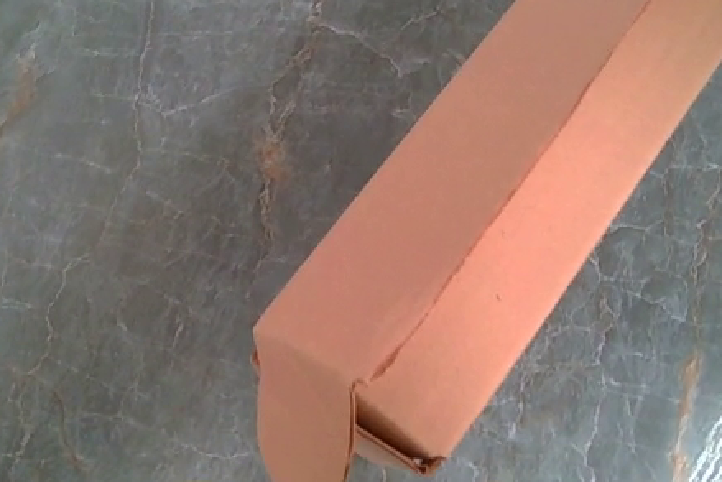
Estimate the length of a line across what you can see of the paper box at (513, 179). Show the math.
Actual size ~ 4.4 cm
Opposite edges: (425, 115), (598, 241)
Size in pixels = sqrt((598 - 425)**2 + (241 - 115)**2) = 214 px
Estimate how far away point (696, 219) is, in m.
0.24
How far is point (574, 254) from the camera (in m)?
0.13
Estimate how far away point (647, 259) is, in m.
0.24
